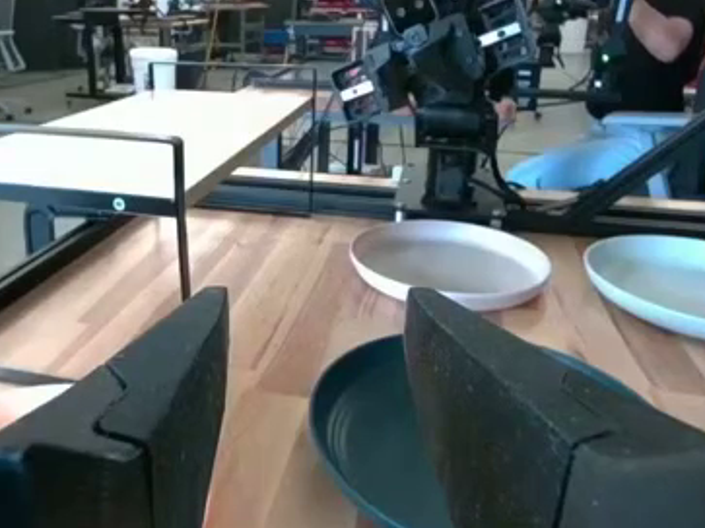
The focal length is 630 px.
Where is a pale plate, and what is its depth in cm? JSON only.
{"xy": [469, 261], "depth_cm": 64.0}
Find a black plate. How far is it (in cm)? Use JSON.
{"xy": [362, 416], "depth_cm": 38.4}
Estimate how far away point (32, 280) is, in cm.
57.9
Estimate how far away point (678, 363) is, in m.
0.459
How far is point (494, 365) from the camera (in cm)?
7.6
